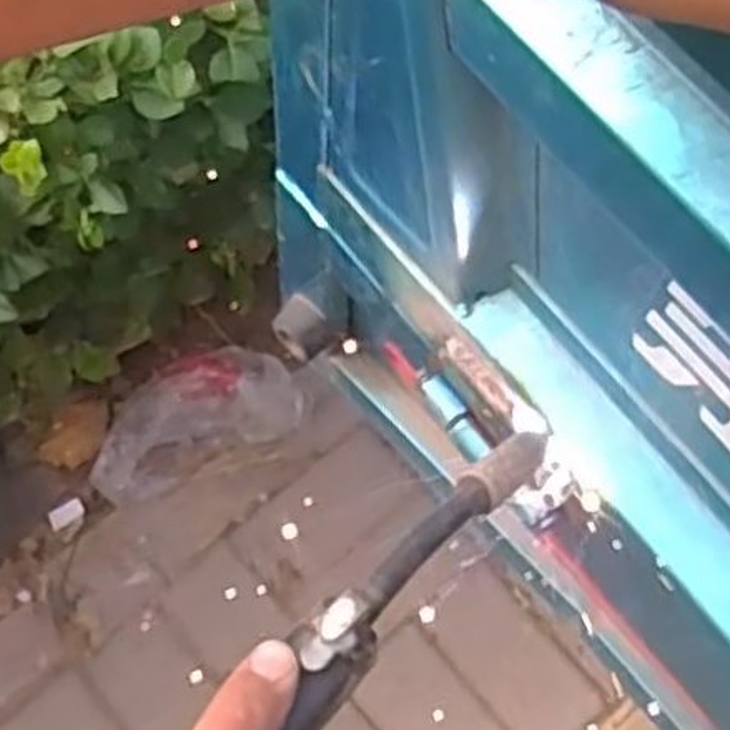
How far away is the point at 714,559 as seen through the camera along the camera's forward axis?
0.458 meters

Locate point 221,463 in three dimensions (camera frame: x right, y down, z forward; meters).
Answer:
(-0.157, 0.107, 1.215)

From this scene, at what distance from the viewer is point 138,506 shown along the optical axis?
1.206 m

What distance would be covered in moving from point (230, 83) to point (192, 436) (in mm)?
482

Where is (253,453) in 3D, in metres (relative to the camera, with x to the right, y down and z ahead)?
(-0.123, 0.096, 1.221)

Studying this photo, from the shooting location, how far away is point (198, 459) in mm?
1210

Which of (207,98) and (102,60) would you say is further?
(207,98)

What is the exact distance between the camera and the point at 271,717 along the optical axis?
0.369 metres

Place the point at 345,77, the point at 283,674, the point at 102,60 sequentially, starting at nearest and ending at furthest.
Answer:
the point at 283,674, the point at 345,77, the point at 102,60

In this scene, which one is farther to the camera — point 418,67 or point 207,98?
point 207,98

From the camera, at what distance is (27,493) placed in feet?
3.954

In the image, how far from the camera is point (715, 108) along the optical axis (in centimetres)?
30.9

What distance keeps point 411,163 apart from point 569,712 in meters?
0.842

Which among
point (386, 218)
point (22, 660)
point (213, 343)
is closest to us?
point (386, 218)

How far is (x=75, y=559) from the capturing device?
1.192m

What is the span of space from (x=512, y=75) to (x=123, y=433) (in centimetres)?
88.6

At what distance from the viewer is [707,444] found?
1.417 ft

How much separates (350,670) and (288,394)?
2.642 feet

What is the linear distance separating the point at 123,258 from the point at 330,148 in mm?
458

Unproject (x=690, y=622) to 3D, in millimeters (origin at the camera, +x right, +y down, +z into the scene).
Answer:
(166, 131, 572)

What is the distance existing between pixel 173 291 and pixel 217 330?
0.089 m

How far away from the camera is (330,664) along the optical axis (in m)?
0.385

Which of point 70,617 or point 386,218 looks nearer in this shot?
point 386,218
